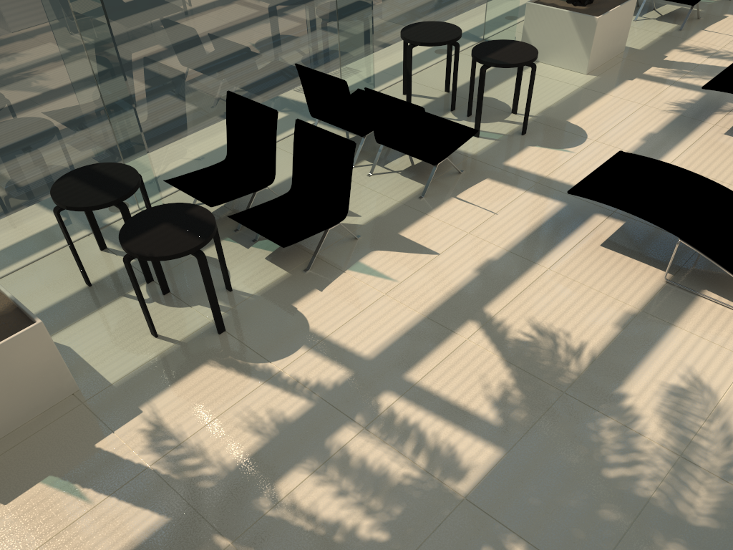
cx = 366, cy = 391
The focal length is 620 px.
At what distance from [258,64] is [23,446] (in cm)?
438

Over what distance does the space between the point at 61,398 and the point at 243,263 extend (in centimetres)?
189

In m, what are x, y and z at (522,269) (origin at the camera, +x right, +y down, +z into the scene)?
(1.30, -1.02, 5.22)

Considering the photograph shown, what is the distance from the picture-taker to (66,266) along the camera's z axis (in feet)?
18.0

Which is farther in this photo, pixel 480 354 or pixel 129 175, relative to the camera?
pixel 129 175

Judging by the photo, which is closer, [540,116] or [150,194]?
[150,194]

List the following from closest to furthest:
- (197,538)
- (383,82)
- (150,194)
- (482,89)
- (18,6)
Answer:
(197,538) < (18,6) < (150,194) < (482,89) < (383,82)

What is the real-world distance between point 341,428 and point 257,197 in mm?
3083

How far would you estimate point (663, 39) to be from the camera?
859 centimetres

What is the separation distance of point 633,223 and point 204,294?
384 cm

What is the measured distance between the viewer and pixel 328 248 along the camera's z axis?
217 inches

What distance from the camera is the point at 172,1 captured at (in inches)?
209

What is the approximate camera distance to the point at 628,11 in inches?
310

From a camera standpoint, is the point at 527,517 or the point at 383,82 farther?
the point at 383,82

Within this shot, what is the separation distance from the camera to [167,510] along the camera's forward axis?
12.3 ft

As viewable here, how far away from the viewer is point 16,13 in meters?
4.53

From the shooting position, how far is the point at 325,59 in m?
6.85

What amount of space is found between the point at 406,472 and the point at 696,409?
2.00 metres

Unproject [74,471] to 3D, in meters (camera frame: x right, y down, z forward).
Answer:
(-1.86, 0.51, 3.97)

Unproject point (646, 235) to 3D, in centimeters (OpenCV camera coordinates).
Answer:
(246, -136, 549)

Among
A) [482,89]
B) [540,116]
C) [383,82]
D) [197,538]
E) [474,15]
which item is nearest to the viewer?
[197,538]

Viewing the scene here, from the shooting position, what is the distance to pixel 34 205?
530 cm

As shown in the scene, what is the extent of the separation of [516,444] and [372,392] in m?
1.03
